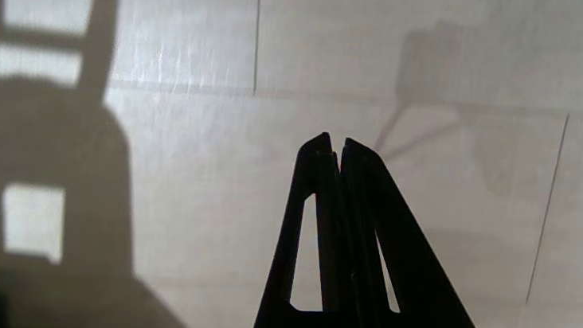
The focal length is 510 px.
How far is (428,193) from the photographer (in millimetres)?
482

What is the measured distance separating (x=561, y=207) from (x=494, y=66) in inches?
5.98

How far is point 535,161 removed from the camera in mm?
470

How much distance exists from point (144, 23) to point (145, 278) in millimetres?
247

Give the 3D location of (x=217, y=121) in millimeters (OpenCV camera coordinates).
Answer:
(-67, -39, 471)

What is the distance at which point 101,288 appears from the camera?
52.1cm

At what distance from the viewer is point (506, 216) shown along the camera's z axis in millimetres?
485

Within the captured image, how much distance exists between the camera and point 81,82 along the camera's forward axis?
46.6 cm

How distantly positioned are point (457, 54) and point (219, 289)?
0.32 metres

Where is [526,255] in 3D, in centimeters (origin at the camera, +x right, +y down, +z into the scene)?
(23.0, 8.9, 49.5)

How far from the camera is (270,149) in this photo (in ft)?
1.56

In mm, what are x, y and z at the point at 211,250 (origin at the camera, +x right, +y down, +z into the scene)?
(-79, 85, 506)

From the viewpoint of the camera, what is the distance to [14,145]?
48.3 centimetres

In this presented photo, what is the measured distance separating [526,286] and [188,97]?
376mm

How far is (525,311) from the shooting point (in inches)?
20.13

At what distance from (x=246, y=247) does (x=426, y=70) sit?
0.24 m

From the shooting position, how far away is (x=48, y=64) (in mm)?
462

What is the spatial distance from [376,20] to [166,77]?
0.19m
